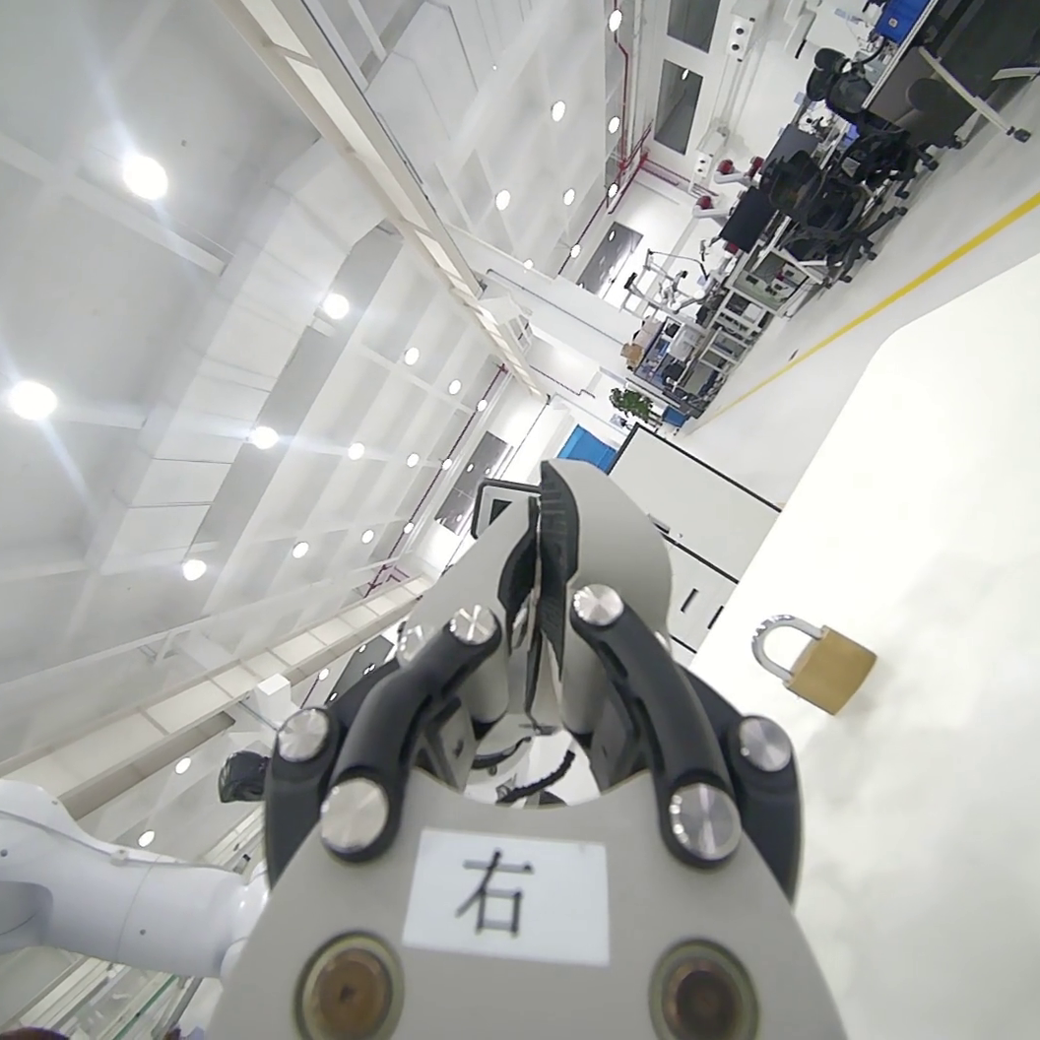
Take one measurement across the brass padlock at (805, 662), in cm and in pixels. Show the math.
Physical size ≈ 4.7 cm
Edge pixels: (789, 690), (827, 626)
Size in the image = √((827 − 789)² + (690 − 626)²) = 74 px
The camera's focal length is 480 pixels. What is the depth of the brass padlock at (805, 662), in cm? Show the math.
Depth = focal length × physical size ÷ size in the image = 480 × 4.7 ÷ 74 = 30.5 cm
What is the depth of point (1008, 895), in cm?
14.8
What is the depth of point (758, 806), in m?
0.07
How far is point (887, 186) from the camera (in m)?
3.80
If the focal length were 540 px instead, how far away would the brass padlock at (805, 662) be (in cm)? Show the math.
Depth = focal length × physical size ÷ size in the image = 540 × 4.7 ÷ 74 = 34.3 cm
